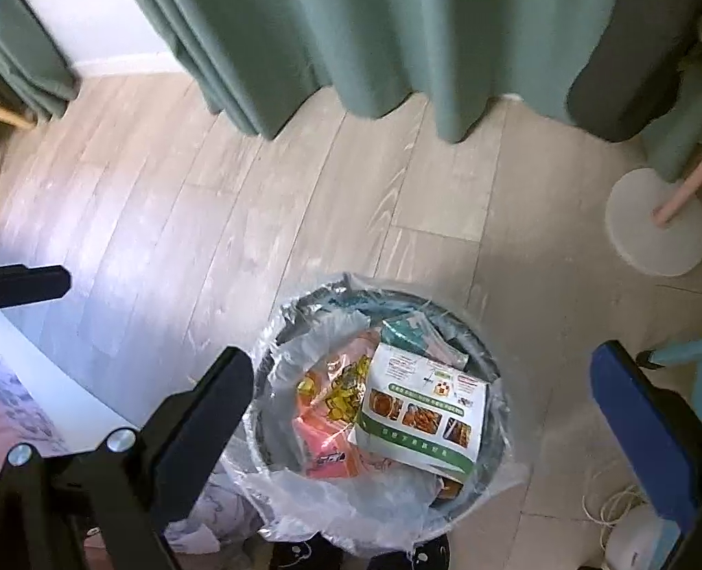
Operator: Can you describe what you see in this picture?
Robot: A lined bin holding colourful packaging stands on a light wood-look floor, with green fabric hanging behind it and dark gripper parts at the edges of the view.
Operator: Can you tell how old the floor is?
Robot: No, I can't tell the floor's age from this photo.
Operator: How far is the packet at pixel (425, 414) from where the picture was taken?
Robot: I'd say 35.1 centimeters.
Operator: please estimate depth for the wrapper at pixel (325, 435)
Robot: I'd say 36.4 centimeters.
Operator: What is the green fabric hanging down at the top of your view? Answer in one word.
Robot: Curtain
